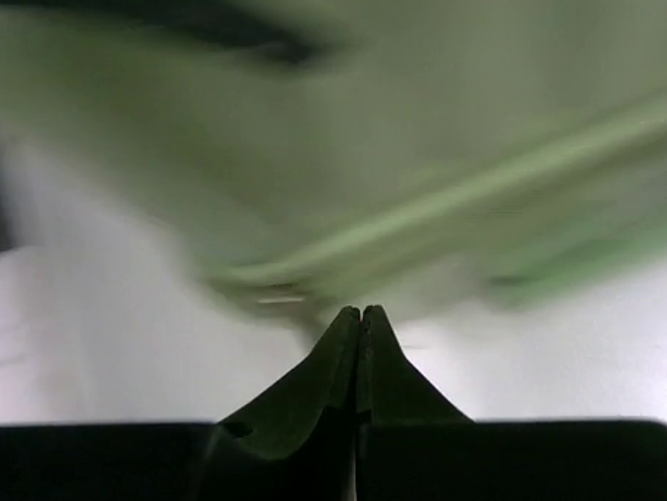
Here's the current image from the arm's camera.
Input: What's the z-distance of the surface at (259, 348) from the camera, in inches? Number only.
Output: 12.0
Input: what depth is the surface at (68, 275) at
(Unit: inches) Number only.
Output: 14.0
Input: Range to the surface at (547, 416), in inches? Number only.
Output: 10.0
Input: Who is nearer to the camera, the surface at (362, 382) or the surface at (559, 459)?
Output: surface at (559, 459)
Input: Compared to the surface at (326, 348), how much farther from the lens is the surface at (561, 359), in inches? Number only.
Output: 5.8
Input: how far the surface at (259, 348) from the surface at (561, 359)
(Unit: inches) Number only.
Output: 5.9
